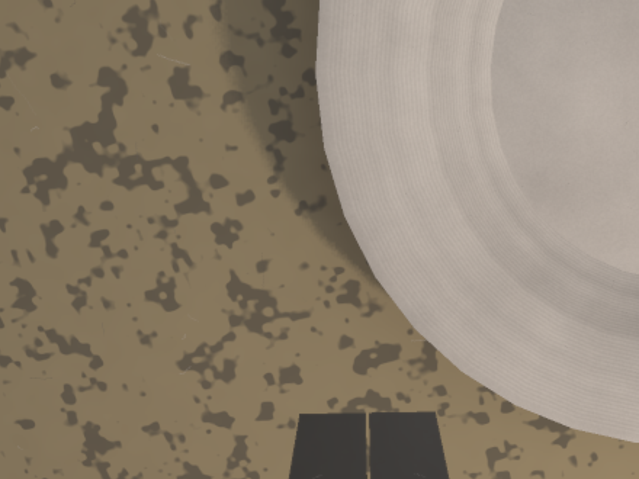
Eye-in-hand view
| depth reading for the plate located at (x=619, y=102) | 17.6 cm. |
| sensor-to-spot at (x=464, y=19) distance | 16.8 cm. |
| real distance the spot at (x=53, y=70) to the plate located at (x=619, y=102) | 17.1 cm. |
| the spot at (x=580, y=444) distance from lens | 22.0 cm. |
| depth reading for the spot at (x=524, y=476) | 22.5 cm. |
